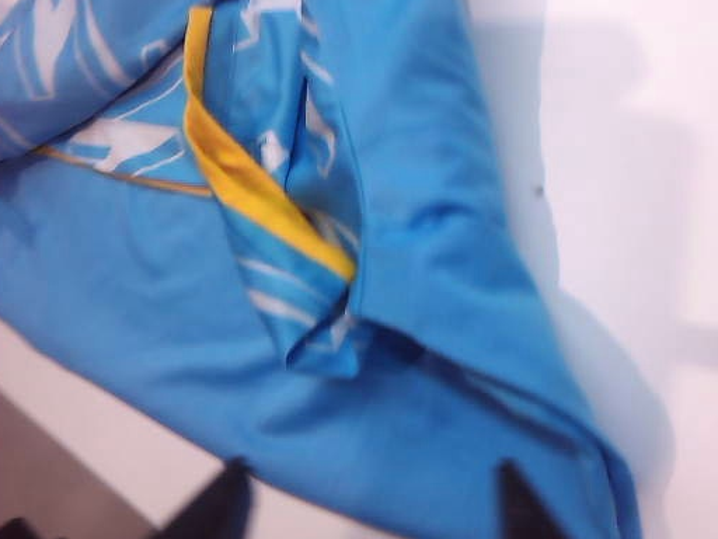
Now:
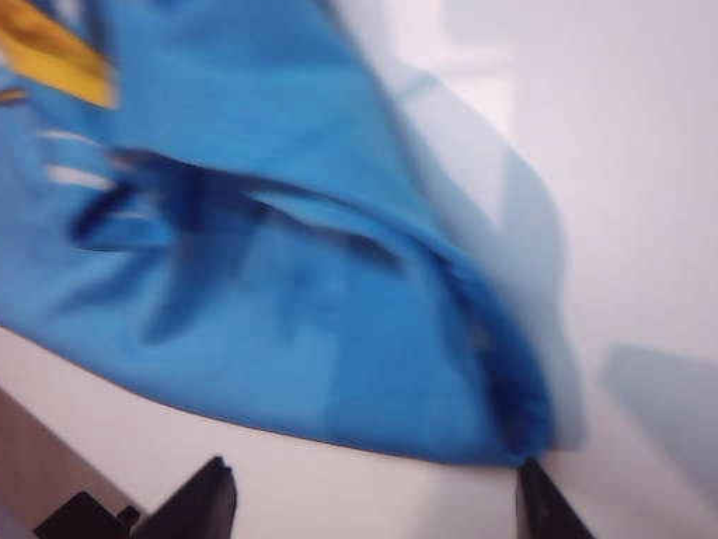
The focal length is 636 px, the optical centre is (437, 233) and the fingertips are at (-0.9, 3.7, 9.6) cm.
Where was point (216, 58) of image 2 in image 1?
[457, 281]
